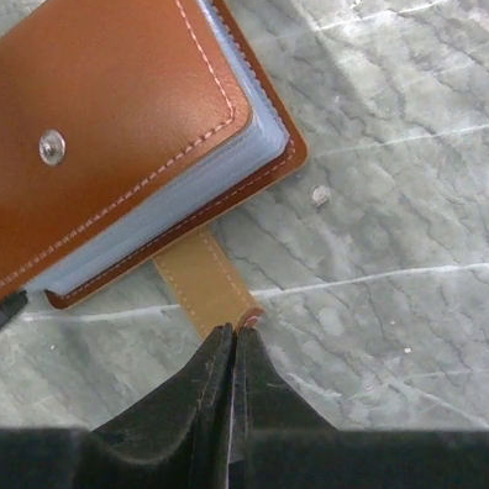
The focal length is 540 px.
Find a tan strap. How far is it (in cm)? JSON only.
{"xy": [200, 274], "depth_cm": 17.4}
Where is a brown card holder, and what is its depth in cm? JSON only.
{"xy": [105, 71], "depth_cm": 13.2}
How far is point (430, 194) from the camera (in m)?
0.15
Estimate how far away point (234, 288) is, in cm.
17.3
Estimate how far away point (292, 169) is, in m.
0.16
